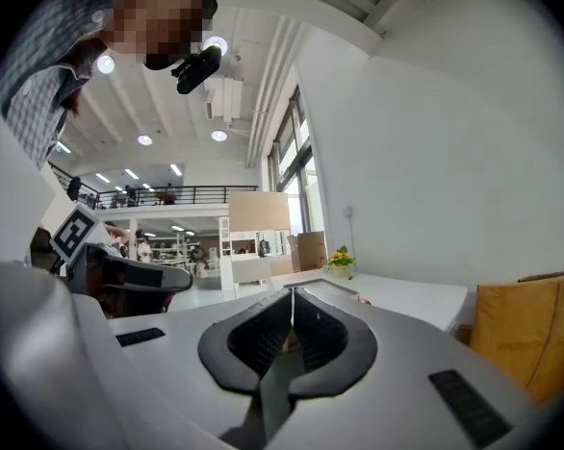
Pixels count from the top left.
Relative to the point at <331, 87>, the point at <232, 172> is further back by 4.15m.
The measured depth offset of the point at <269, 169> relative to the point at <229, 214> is 2.93m.
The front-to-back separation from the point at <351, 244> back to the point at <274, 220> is 1.17m.
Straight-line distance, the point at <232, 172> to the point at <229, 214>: 3.85m.
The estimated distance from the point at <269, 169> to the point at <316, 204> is 3.31m.
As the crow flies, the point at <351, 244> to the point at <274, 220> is 1.39m.
